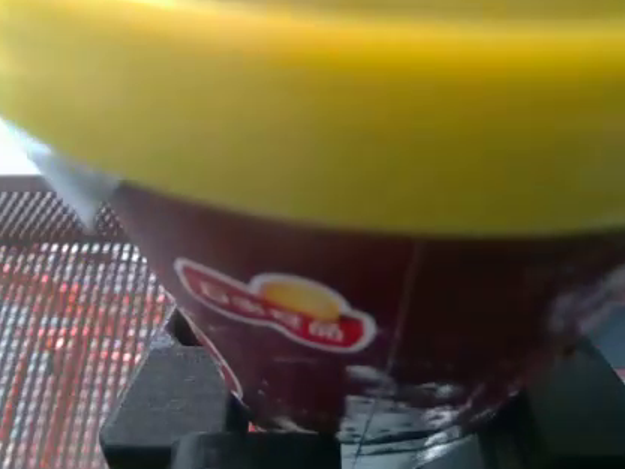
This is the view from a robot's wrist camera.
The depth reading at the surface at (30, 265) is 19 inches.
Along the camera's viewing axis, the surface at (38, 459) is 17 inches out.
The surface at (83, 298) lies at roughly 18 inches from the camera.
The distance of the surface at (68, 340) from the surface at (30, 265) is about 3 inches.
